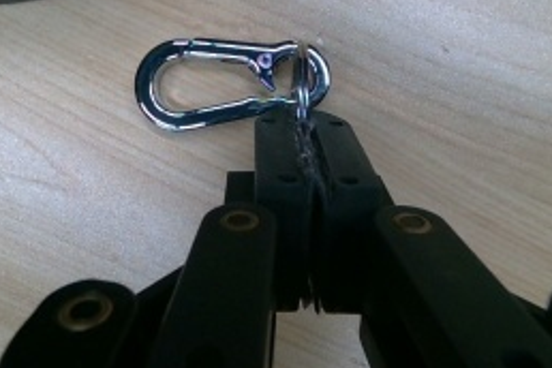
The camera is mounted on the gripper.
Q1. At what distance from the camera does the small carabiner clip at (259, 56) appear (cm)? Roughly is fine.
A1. 12 centimeters

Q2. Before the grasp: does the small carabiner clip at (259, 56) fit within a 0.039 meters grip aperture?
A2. Yes

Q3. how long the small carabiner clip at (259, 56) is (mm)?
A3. 50 millimeters

